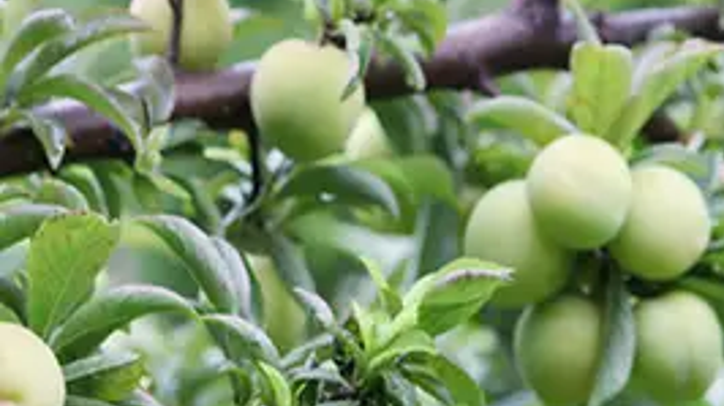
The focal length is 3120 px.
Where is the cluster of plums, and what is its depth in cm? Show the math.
Location: (632, 241)
Edges: (534, 159), (679, 401)
Size in pixels = √((679 - 534)² + (401 - 159)²) = 282 px
Actual size ≈ 9.1 cm
Distance from the camera = focal length · actual size / size in pixels = 3120 · 9.1 / 282 = 100.7 cm
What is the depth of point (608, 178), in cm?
99.3
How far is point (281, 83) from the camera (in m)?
1.00
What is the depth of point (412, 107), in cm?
111.5
